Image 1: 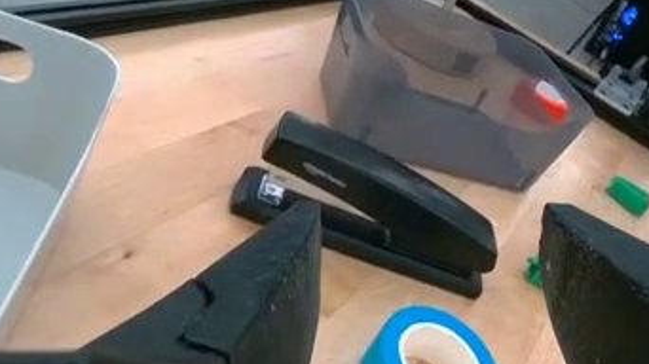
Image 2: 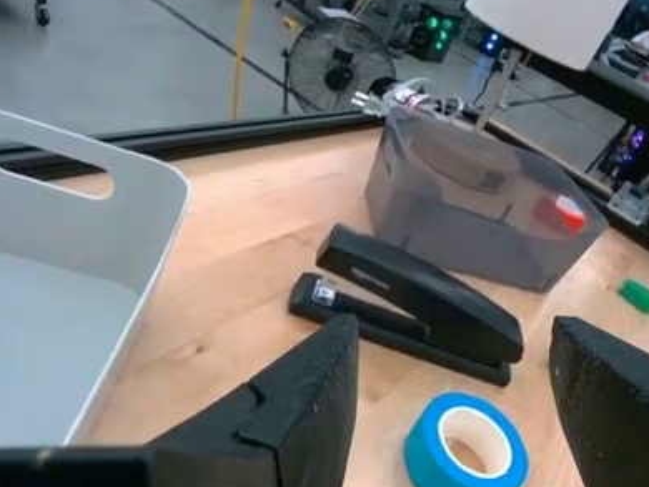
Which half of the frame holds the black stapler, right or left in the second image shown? Right.
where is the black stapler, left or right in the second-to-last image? Right.
